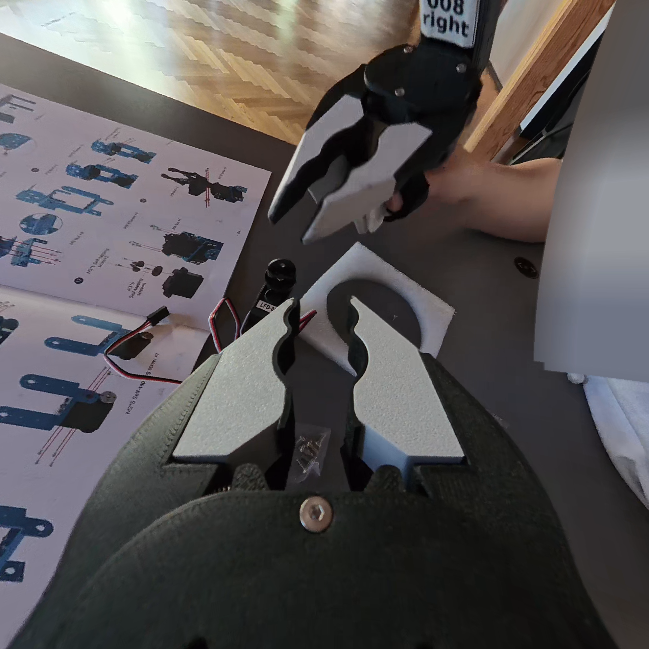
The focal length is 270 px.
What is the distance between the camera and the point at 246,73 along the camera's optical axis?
100.94 inches

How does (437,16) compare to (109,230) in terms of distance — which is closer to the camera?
(437,16)

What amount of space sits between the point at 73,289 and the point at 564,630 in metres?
0.266

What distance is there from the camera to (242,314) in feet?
0.711

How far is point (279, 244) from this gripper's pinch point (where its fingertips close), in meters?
0.134

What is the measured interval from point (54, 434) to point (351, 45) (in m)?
5.207

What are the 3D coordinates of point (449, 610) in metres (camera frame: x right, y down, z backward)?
(0.018, 0.042, -0.040)

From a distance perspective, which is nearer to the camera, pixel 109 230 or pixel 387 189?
pixel 387 189

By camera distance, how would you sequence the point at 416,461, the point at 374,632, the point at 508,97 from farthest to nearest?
the point at 508,97 > the point at 416,461 > the point at 374,632

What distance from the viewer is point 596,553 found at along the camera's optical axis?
199 mm

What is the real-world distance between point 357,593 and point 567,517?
0.265m

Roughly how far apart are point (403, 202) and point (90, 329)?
22.3 centimetres

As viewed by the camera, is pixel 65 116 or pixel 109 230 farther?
pixel 65 116

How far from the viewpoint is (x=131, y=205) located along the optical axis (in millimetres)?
239

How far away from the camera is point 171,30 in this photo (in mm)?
2582

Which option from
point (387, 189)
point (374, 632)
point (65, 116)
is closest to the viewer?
point (374, 632)

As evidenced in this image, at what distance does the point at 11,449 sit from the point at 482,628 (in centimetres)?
20.9

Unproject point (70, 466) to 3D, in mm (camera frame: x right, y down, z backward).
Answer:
(-133, 75, -143)

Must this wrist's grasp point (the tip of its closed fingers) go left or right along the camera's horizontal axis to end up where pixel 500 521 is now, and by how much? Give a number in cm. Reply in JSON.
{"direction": "right", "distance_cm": 3.4}

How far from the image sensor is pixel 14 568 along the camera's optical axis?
0.124 metres

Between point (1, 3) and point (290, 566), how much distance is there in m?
4.079

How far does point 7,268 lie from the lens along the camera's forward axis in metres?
0.185

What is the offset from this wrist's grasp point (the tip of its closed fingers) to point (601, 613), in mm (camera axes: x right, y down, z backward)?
(184, 206, -28)

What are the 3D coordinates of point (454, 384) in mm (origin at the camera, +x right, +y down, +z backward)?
(39, 18, -82)

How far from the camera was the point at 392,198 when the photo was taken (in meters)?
0.187

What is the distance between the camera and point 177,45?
8.146 ft

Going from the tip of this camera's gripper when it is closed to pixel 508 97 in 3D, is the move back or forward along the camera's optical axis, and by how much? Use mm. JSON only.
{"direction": "forward", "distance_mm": 1505}
